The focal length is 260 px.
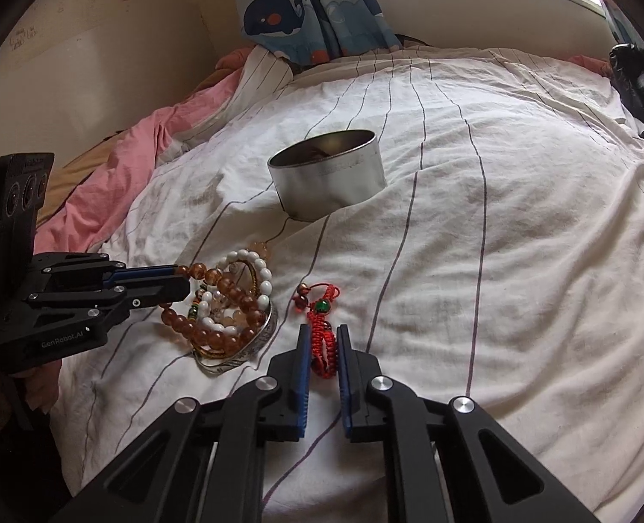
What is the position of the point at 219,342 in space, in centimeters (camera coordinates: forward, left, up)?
(14.1, 6.0, -4.7)

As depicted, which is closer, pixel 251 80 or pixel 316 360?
pixel 316 360

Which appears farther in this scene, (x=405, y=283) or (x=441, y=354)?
(x=405, y=283)

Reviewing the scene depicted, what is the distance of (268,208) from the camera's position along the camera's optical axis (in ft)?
0.755

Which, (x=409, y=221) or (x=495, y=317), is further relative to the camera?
(x=409, y=221)

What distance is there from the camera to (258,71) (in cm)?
64.7

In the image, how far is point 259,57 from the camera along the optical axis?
2.135 ft

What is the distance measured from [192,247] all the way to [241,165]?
0.150 metres

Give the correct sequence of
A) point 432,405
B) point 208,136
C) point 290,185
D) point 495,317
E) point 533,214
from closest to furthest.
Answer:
1. point 432,405
2. point 495,317
3. point 533,214
4. point 290,185
5. point 208,136

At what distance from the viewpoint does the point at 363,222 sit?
177 millimetres

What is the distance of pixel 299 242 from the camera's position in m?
0.184

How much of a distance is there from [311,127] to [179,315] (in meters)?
0.330

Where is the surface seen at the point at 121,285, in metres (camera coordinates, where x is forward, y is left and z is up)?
(0.125, 0.122, -0.013)

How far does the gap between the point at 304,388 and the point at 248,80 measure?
0.817 m

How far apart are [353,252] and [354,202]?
48 mm

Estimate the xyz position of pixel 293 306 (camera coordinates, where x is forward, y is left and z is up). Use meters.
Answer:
(0.158, 0.017, -0.027)

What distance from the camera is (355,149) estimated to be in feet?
0.585

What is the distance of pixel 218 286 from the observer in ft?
0.548

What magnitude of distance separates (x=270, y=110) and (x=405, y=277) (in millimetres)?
633

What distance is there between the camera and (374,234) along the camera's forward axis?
0.174 meters

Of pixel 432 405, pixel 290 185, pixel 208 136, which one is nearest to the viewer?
pixel 432 405

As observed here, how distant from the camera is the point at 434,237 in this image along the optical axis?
15.6 cm

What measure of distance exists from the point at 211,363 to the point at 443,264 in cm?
15.0
